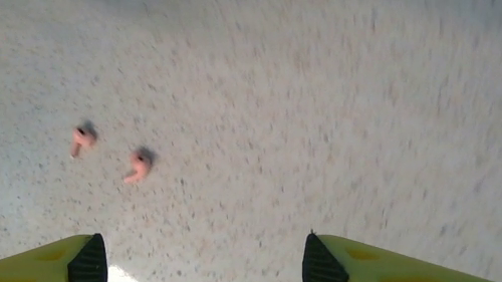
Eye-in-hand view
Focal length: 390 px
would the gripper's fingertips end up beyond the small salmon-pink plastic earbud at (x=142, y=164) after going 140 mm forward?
no
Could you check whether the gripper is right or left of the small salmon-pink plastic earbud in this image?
right
